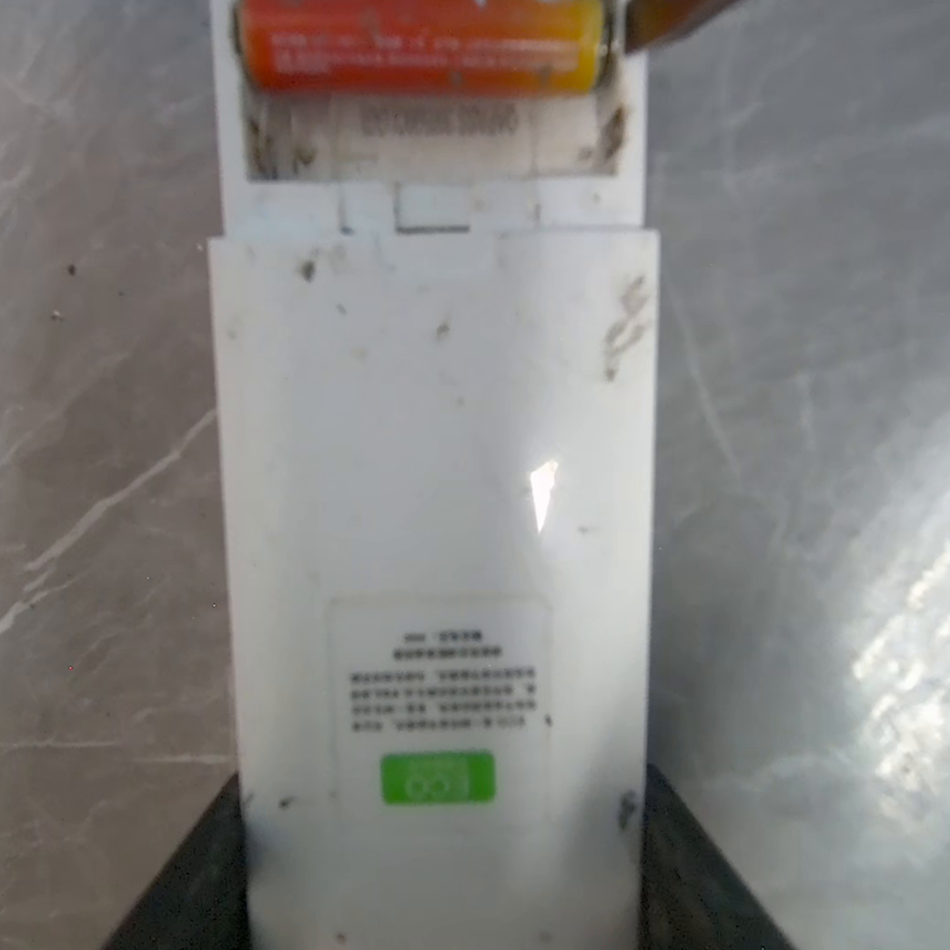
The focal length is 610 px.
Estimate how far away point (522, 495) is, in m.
0.07
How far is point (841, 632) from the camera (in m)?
0.09
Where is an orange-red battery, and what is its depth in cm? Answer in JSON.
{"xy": [325, 38], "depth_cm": 7.2}
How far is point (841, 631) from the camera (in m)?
0.09
